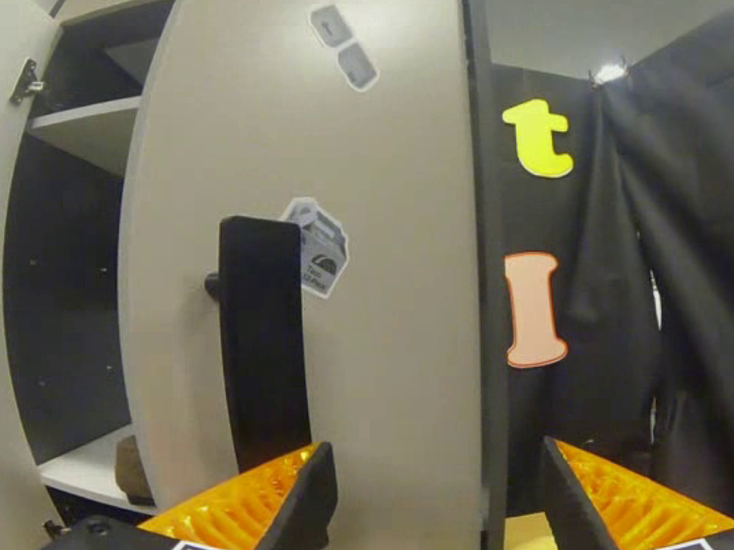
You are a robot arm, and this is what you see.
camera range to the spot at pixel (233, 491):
11 cm.
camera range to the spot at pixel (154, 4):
40 cm.
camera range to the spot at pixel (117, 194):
61 cm.
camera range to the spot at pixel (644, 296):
96 cm.
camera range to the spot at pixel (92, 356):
53 cm.
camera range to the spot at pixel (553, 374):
100 cm.
